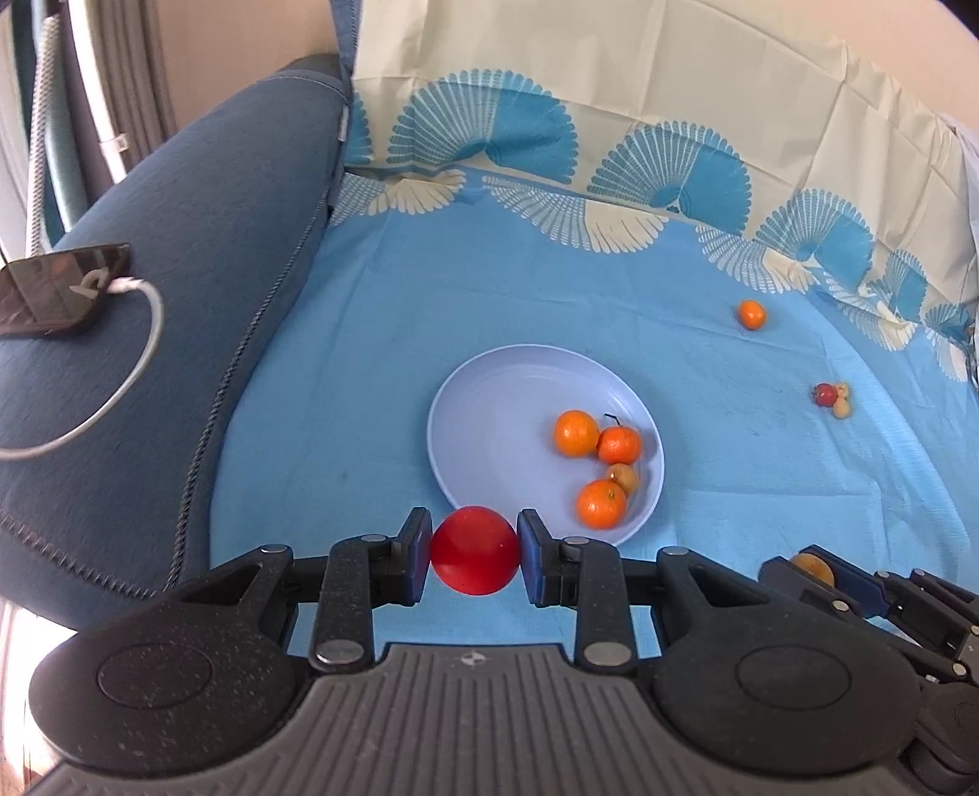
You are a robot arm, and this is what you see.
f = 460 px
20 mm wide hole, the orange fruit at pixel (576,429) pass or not Nope.
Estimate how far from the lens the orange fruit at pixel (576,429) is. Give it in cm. 35.3 cm.
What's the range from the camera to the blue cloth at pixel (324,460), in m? 0.338 m.
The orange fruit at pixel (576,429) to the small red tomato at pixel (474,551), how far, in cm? 23.5 cm.
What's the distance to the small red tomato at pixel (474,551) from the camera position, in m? 0.132 m.
